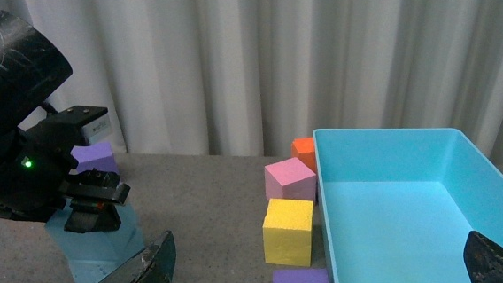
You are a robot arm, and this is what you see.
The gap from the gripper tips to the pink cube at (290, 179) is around 42.4 centimeters.
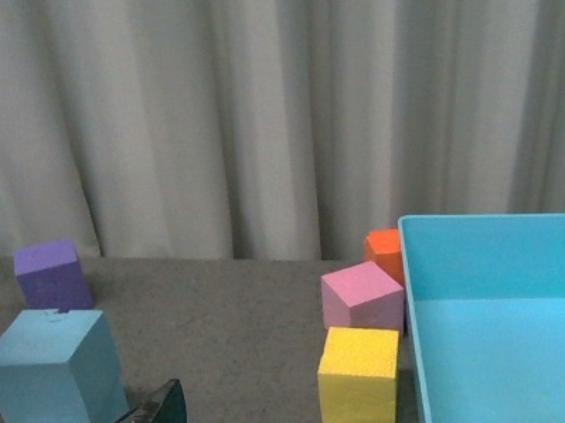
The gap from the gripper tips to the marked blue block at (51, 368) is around 34.2 centimeters.
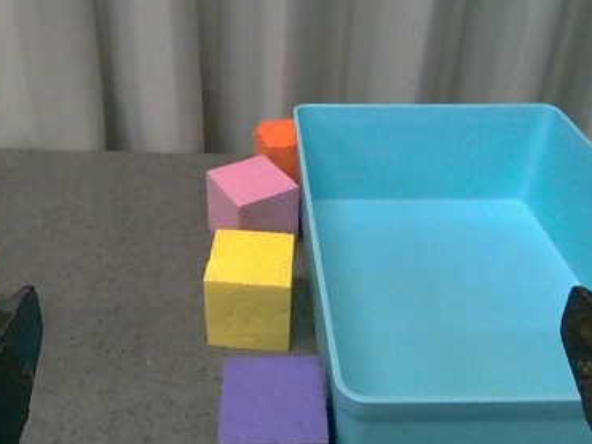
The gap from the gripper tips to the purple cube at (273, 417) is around 26.8 centimeters.
